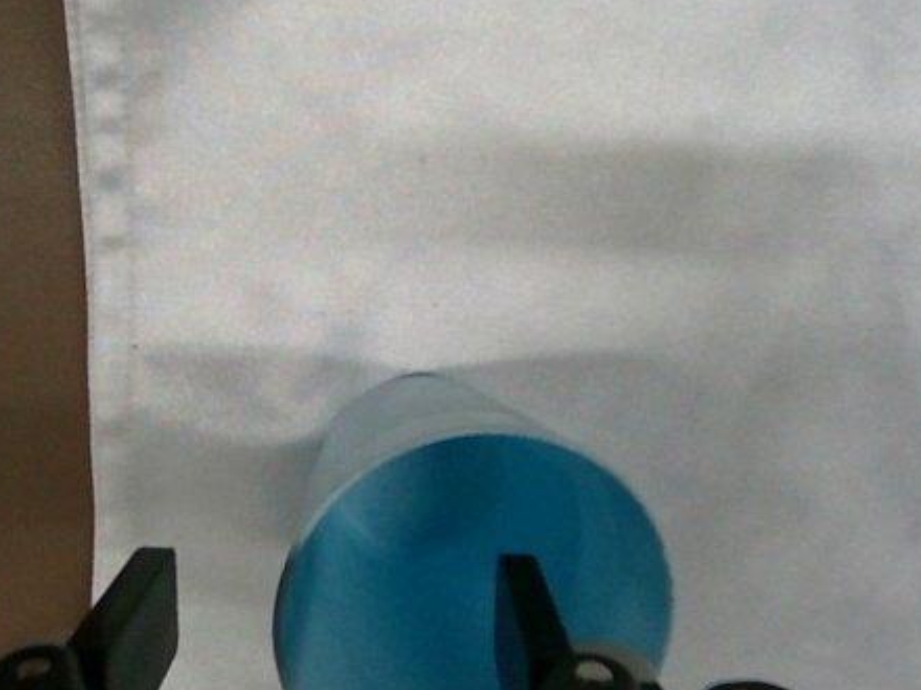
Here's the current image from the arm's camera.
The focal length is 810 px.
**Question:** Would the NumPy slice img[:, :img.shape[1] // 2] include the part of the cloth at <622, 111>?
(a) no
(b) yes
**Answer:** a

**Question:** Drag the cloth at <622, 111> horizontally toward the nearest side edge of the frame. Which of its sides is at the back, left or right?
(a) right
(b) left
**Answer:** b

